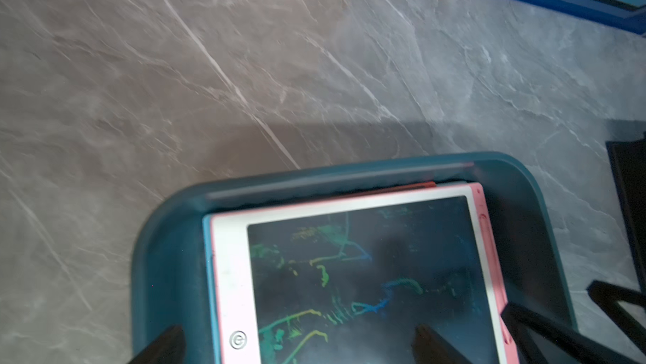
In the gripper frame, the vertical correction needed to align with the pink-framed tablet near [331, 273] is 64 millimetres down.
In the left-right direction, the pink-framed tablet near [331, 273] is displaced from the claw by 29 millimetres to the right.
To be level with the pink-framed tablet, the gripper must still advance 104 millimetres.
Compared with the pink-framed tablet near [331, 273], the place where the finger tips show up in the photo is lower.
